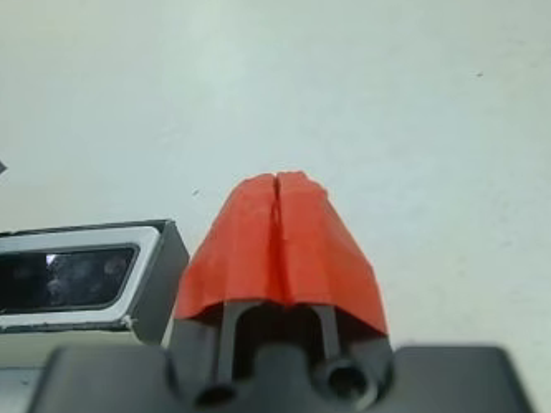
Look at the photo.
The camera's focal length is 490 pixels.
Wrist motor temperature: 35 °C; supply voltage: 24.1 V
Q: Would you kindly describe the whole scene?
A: A dark gripper reaches up from the bottom of the view, its two fingers covered in orange-red material and held close together. To the left is a box-like object with a glossy dark panel in a pale frame. The rest of the view is mostly a plain, whitish surface with a few small dark specks.
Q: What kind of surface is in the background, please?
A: A plain, whitish surface.
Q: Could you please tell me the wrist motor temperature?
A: The wrist motor temperature is 35 °C.
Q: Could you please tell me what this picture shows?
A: It shows a gripper with orange-red covered fingertips over a pale, whitish surface, with a dark-sided, box-like object with a light-framed dark panel at the left.
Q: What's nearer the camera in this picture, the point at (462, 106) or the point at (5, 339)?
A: point at (5, 339)
